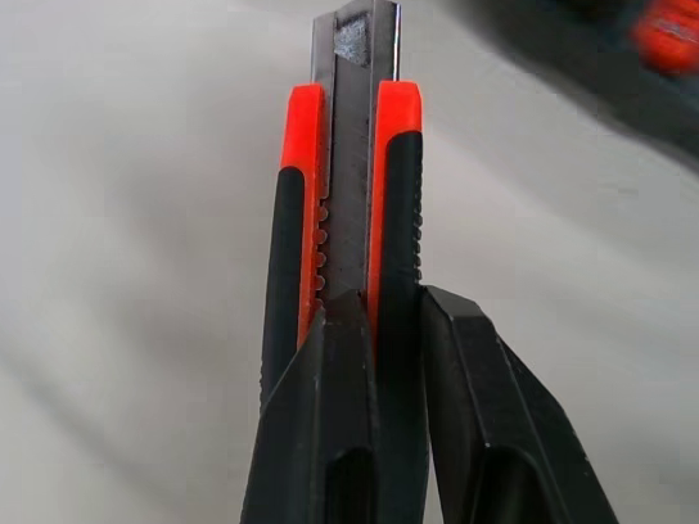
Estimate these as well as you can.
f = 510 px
Input: Please give distance of the orange-and-black utility knife seen at [345, 215] from the spot at pixel [294, 293].
Output: 2.0cm.
Input: is the orange-and-black utility knife seen at [345, 215] further away than 5cm from cam
Options: No | Yes
Output: Yes
Input: Tell me whether the spot at pixel [388, 80] is closer to the camera than the spot at pixel [688, 144].
Options: No | Yes
Output: Yes
Input: Camera-to-spot at pixel [468, 53] range?
Options: 34.4cm | 16.1cm
Output: 16.1cm
Input: Find out if the spot at pixel [427, 451] is farther than 16cm from the camera
Options: No | Yes
Output: No
Input: Check: the spot at pixel [540, 179] nearer than 20cm to camera?
Options: No | Yes
Output: Yes
Input: Does the spot at pixel [294, 293] sit beyond the 5cm mark from the camera?
Options: No | Yes
Output: Yes
Input: Is the spot at pixel [172, 290] less than 8cm out from the lens?
Options: No | Yes
Output: No
